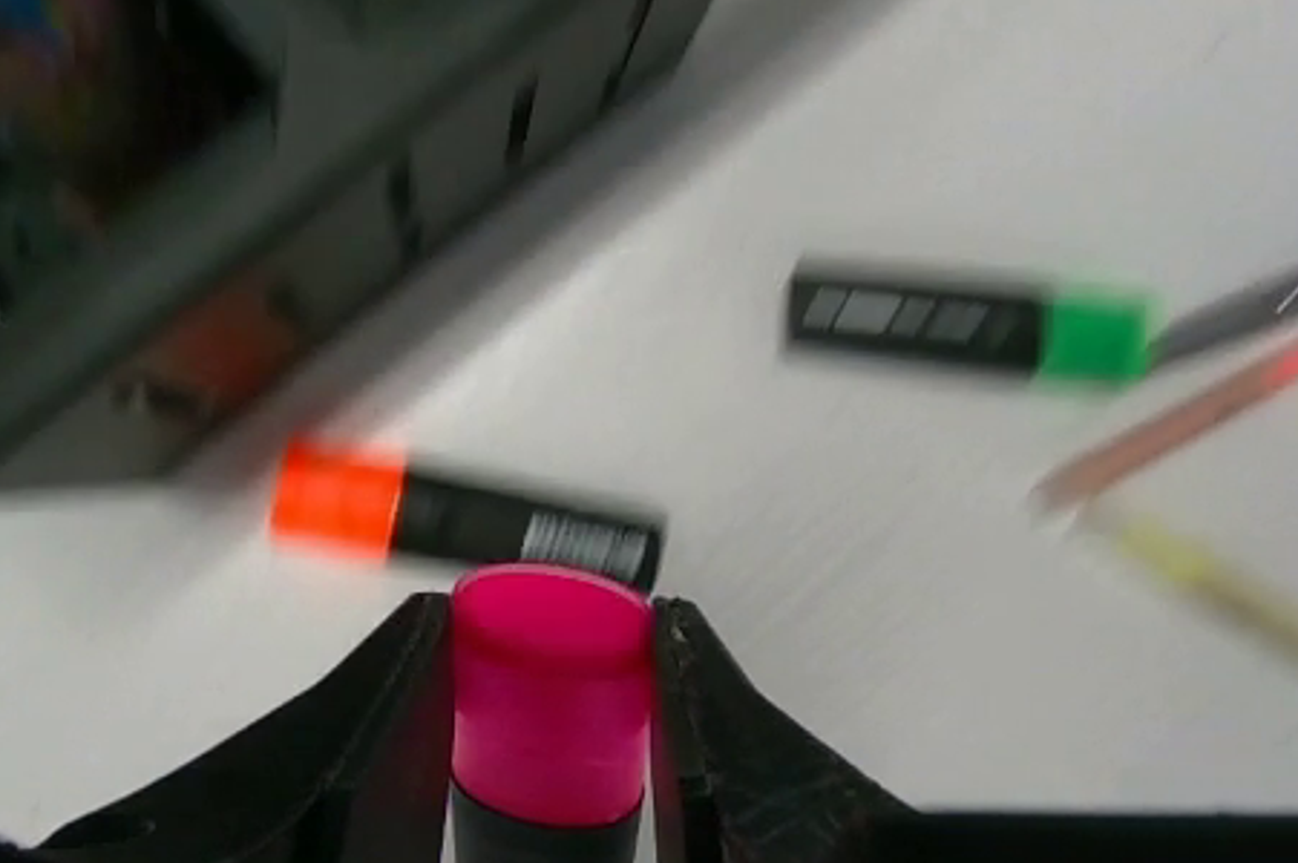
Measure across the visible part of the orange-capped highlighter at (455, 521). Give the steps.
True size ≈ 10.6 cm
Opposite edges: (276, 486), (657, 562)
Size in the image = sqrt((657 - 276)^2 + (562 - 486)^2) = 389 px
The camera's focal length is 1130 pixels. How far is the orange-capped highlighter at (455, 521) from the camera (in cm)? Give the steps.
Distance = focal length * true size / size in the image = 1130 * 10.6 / 389 = 30.8 cm
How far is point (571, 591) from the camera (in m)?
0.134
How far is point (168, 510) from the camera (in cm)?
30.9
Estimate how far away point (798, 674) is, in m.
0.331
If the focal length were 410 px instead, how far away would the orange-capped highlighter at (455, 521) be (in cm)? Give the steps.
Distance = focal length * true size / size in the image = 410 * 10.6 / 389 = 11.2 cm
